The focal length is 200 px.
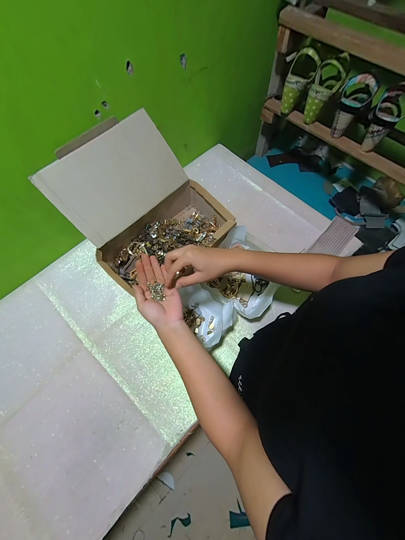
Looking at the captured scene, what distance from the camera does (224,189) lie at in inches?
28.26

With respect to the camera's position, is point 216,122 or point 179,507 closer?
point 216,122

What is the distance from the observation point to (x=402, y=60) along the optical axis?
46.1 cm

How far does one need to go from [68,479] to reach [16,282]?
19.91 inches

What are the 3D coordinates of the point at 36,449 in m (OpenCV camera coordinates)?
(-0.368, 0.403, 0.449)

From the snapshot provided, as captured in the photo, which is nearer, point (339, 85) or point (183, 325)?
point (183, 325)

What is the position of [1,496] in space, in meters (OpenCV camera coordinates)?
(-0.419, 0.474, 0.417)

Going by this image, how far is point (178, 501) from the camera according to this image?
0.94m

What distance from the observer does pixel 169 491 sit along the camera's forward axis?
94.8 centimetres

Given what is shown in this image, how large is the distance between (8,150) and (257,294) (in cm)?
62.0

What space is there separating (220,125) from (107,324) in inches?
31.20

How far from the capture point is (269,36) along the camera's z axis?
0.65 m

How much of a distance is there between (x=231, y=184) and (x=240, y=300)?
0.41m

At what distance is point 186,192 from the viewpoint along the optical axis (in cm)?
66.3

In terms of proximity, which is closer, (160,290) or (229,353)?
(160,290)

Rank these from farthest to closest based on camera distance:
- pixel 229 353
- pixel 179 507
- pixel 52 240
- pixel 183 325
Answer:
pixel 179 507, pixel 52 240, pixel 229 353, pixel 183 325

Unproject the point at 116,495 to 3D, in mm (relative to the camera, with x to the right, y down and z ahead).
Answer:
(-178, 470, 404)

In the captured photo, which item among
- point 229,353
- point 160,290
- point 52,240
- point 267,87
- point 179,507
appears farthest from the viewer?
point 179,507

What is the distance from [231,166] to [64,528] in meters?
1.03

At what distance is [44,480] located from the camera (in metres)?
0.42

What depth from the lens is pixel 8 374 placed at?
518 mm

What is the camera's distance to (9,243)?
1.739 ft

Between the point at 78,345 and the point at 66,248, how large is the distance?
28.4cm
